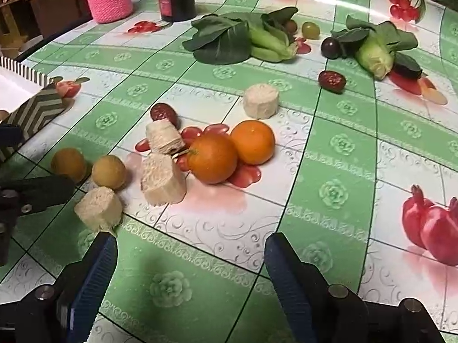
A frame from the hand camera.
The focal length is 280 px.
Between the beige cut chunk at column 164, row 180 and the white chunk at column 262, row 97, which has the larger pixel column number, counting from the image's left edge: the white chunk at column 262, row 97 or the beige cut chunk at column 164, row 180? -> the white chunk
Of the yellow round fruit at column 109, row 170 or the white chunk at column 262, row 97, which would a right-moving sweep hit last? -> the white chunk
